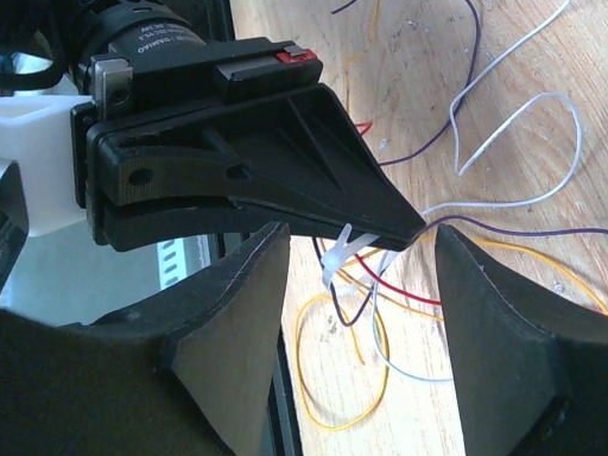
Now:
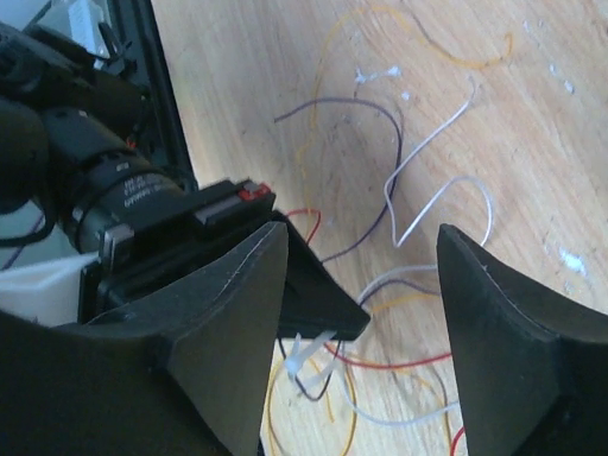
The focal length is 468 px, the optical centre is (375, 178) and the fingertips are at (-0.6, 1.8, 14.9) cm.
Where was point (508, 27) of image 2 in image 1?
out of view
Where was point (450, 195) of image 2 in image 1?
[531, 121]
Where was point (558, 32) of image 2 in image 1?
out of view
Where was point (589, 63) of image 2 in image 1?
out of view
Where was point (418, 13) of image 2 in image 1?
out of view
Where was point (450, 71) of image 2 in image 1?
out of view
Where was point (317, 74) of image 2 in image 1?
out of view
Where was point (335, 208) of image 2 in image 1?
[390, 128]
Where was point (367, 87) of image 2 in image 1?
out of view
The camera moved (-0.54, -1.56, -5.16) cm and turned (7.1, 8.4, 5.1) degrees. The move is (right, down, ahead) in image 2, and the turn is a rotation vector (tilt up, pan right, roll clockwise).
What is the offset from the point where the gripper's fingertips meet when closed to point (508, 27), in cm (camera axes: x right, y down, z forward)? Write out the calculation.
In image 1: out of view, so can't triangulate
Estimated depth ~ 31.4 cm
Right of the camera = (x - centre x) * depth / focal length = (508 - 375) * 31.4 / 468 = 8.9 cm
Down from the camera = (y - centre y) * depth / focal length = (27 - 178) * 31.4 / 468 = -10.1 cm
From the fingertips = (right, down, depth) - fingertips = (8.9, -10.1, 31.4) - (-0.6, 1.8, 14.9) = (9.5, -11.9, 16.5) cm
Between the fingers? no
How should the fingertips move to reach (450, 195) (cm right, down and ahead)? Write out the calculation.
In image 1: (531, 121)
Lens distortion: small
Corrected for the turn = (531, 121) rotated by (-7.1, -8.4, -5.1) degrees = (454, 170)
Shift in y = 170 - 195 = -25 px
Pixels from centre = 170 - 178 = -8 px
Depth = (focal length * move down - pixels from centre * move ahead) / shift = (468 * (-1.56) - (-8) * (-5.16)) / (-25) = (-730.08 - 41.28) / (-25) = -771.36 / (-25) = 30.9 cm
Right of the camera = (x - centre x) * depth / focal length = (450 - 375) * 30.9 / 468 = 5.0 cm
Down from the camera = (y - centre y) * depth / focal length = (195 - 178) * 30.9 / 468 = 1.1 cm
From the fingertips = (right, down, depth) - fingertips = (5.0, 1.1, 30.9) - (-0.6, 1.8, 14.9) = (5.6, -0.7, 16.0) cm
Between the fingers? no
